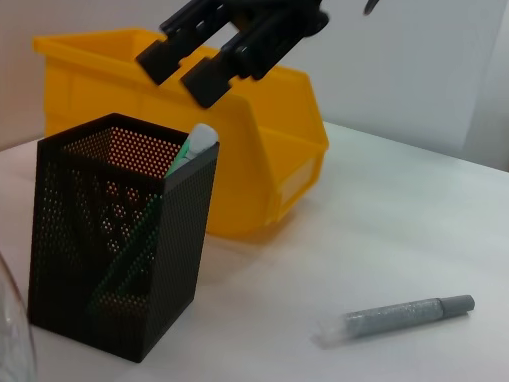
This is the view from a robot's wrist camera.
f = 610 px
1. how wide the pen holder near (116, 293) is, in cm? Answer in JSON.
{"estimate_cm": 9.8}
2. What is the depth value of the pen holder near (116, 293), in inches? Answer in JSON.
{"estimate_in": 12.6}
